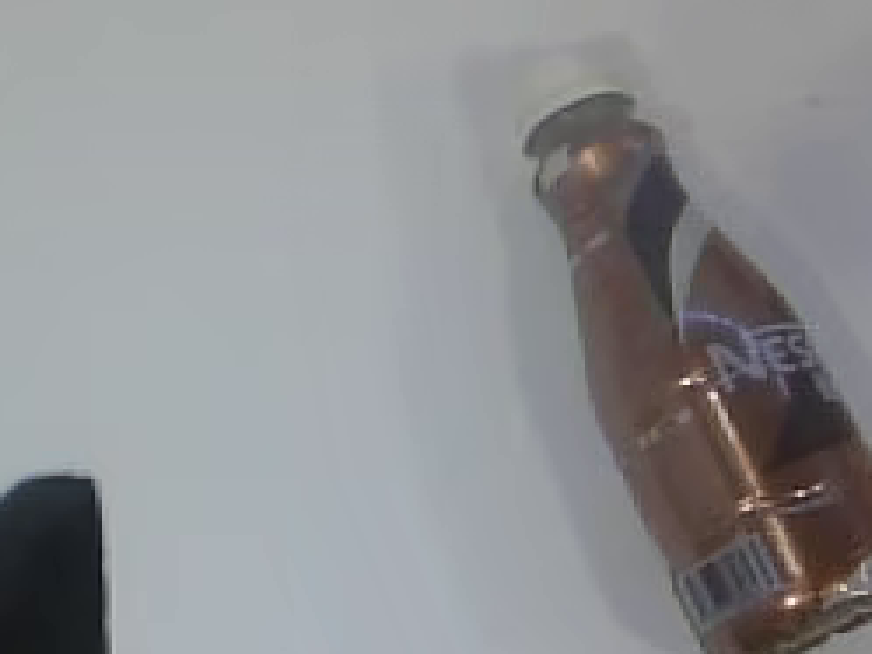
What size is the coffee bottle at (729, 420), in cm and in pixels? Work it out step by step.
True span ≈ 14.8 cm
Edges: (585, 97), (825, 634)
Apparent span = √((825 − 585)² + (634 − 97)²) = 588 px
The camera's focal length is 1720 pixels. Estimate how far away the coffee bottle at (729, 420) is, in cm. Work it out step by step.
Distance = focal length × true span / apparent span = 1720 × 14.8 / 588 = 43.3 cm
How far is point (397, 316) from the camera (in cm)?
47.1
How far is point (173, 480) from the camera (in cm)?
45.4
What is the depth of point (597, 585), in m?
0.447
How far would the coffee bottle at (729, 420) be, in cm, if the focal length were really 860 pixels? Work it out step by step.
Distance = focal length × true span / apparent span = 860 × 14.8 / 588 = 21.6 cm
